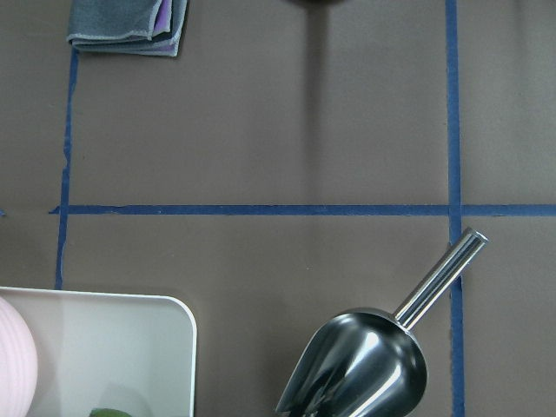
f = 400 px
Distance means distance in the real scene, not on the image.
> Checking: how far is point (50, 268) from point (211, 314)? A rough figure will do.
roughly 191 mm
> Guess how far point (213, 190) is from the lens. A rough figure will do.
Maybe 412 mm.
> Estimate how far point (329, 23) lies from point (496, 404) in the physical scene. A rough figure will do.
~386 mm
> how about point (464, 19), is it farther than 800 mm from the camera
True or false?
false
